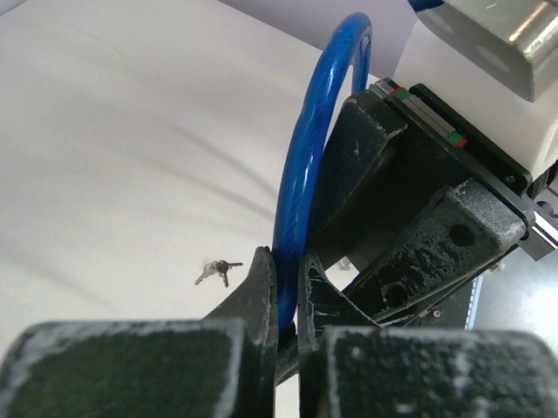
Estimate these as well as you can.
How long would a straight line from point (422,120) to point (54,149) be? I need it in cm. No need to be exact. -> 53 cm
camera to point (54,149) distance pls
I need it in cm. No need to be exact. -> 51 cm
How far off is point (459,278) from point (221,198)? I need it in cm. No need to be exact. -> 43 cm
